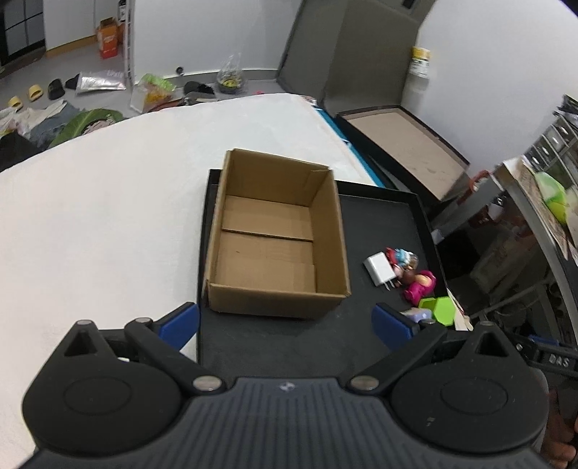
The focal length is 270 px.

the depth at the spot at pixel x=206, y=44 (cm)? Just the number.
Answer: 112.6
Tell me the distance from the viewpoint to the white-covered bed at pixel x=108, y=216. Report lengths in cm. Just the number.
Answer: 36.1
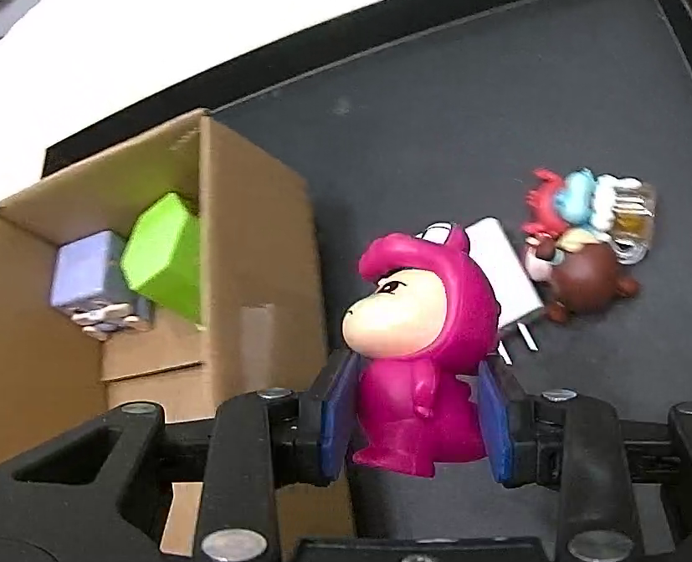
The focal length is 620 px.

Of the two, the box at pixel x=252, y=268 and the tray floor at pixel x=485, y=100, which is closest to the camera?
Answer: box
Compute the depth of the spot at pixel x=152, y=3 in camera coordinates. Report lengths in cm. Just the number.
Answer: 45.0
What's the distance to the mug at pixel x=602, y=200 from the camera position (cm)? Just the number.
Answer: 25.1
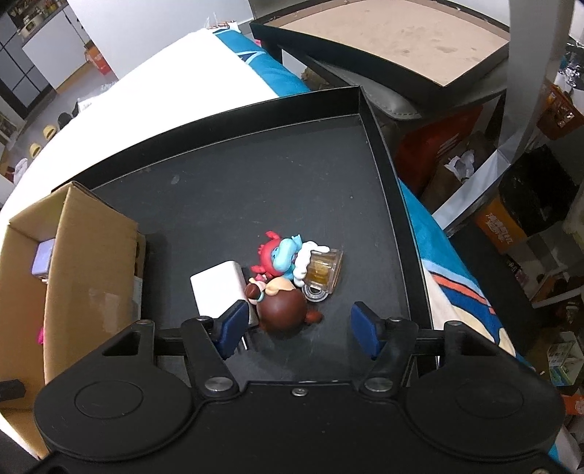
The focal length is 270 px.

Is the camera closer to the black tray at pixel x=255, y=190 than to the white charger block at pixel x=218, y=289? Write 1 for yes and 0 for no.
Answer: 0
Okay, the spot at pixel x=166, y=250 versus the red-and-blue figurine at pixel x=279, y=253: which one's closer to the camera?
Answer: red-and-blue figurine at pixel x=279, y=253
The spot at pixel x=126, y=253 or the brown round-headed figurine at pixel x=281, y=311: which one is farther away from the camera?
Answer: spot at pixel x=126, y=253
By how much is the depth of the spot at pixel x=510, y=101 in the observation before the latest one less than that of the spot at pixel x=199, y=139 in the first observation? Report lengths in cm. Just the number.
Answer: 18.5
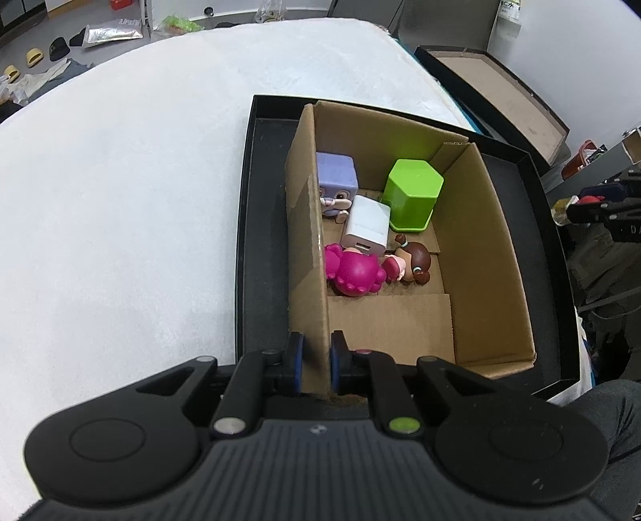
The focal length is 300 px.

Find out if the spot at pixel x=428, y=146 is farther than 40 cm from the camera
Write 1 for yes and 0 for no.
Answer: 0
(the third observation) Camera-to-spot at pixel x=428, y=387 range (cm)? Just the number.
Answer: 5.2
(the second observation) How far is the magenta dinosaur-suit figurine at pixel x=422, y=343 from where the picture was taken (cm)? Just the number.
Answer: 13.4
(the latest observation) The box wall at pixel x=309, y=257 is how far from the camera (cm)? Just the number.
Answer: 16.7
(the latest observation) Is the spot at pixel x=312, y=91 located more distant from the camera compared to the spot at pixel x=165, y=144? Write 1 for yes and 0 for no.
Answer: 1
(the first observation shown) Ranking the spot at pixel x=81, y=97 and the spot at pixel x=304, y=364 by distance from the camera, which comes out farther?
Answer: spot at pixel x=81, y=97
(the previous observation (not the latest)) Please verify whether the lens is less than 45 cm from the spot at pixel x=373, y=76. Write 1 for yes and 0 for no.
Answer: 1
